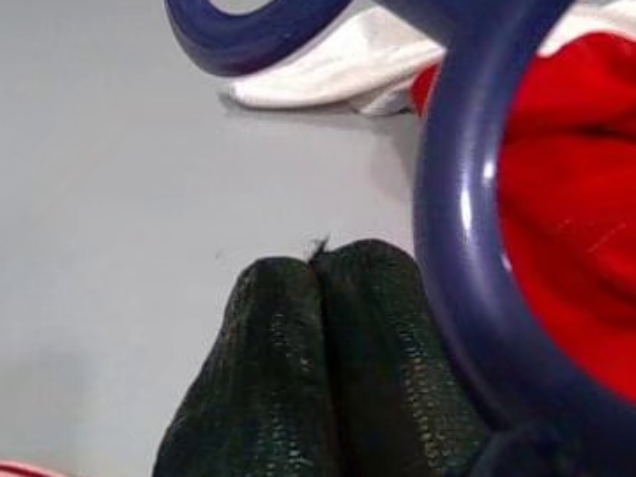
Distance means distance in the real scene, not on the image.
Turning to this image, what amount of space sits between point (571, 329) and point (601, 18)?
0.216m

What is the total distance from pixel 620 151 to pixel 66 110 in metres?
0.274

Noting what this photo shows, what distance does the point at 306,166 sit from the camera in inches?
13.70

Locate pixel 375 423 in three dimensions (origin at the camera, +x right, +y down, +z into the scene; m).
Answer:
(0.005, 0.016, 0.065)

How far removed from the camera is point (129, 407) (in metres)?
0.228

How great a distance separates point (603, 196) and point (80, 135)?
0.248 metres

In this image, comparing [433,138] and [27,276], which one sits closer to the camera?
[433,138]

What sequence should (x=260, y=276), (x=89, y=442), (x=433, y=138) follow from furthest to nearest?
(x=89, y=442) → (x=260, y=276) → (x=433, y=138)

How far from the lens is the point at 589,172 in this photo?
0.262 m

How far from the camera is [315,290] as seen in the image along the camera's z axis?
83 millimetres

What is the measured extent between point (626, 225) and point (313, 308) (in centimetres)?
18.2

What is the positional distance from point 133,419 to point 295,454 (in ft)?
0.588

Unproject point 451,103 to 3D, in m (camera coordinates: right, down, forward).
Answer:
(0.011, -0.011, 0.059)

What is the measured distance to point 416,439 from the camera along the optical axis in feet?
0.203

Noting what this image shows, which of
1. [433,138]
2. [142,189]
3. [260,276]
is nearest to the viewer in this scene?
[433,138]

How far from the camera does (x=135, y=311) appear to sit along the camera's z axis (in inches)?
10.29

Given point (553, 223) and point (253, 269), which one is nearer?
point (253, 269)

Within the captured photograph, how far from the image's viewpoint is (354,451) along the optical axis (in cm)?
6.5

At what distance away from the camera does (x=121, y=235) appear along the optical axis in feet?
0.971

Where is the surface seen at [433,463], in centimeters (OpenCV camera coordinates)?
(0.9, 1.8, 6.0)

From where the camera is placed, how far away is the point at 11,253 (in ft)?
0.924
